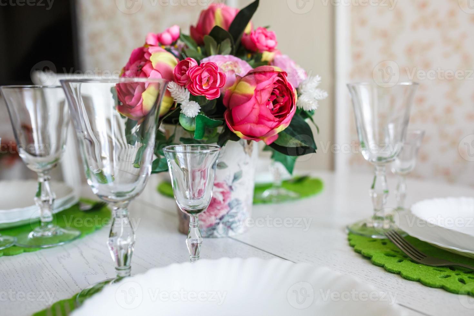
> What is the depth value of the wine glass @ [115, 150], in inches?
23.3 inches
> Where along the depth axis is the glass stem @ [121, 240], counting from the camera, in inches?
23.7 inches
> Report the depth value at the pink peony flower @ [261, 104]. Measure in inches.
26.5 inches
> Checking: how far is the green felt placemat @ [290, 184] from the wine glass @ [115, 150], in inches?
22.4 inches
